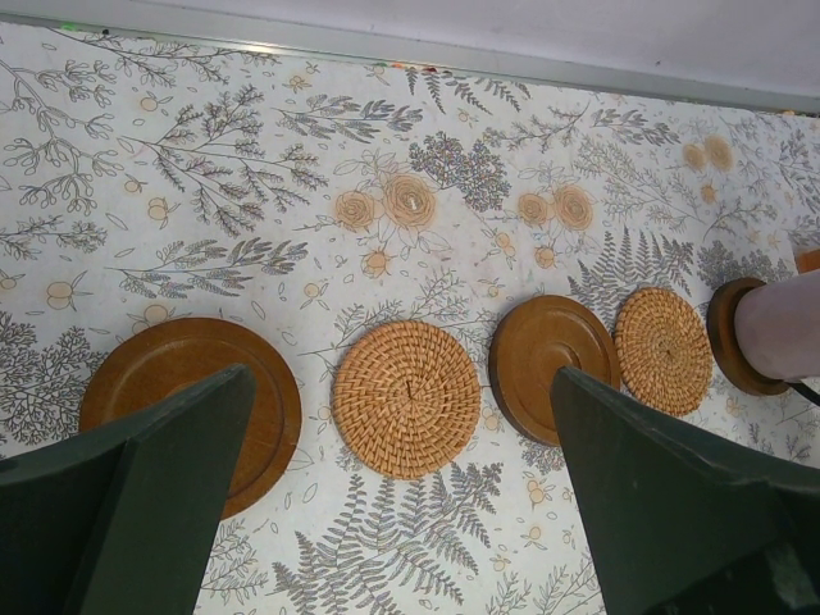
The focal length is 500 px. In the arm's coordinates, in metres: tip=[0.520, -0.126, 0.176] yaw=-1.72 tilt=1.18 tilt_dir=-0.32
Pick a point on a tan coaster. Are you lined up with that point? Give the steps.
Tan coaster: at (405, 387)
Where the gripper would land if lowered straight down: (301, 412)
Offset right in the image ≈ 0.065 m
Offset up in the image ≈ 0.018 m
Image right, in the arm's axes = (cos(yaw), sin(yaw)) = (cos(-1.72), sin(-1.72)) = (-0.149, -0.989)
Image up, in the arm's axes = (-sin(yaw), cos(yaw)) = (0.989, -0.149)
Move = offset right * image right + offset up * image up = 0.065 * (-0.149, -0.989) + 0.018 * (0.989, -0.149) = (0.008, -0.067) m
Target = tip + move = (0.520, -0.126) + (0.008, -0.067) = (0.528, -0.193) m
Length of the move = sqrt(0.008^2 + (-0.067)^2) = 0.067 m
Lined up (within 0.02 m)? 0.067 >= 0.02, so no
